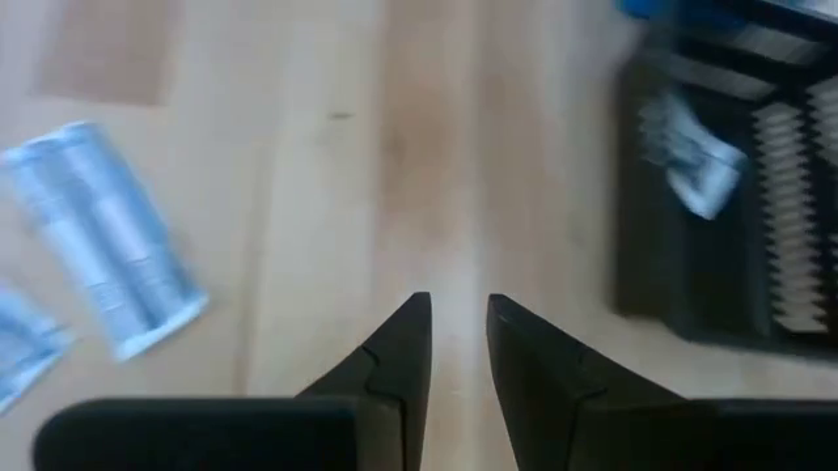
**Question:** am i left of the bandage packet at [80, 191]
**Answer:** no

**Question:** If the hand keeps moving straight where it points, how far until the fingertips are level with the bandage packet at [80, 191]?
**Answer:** The bandage packet at [80, 191] is 5.7cm ahead.

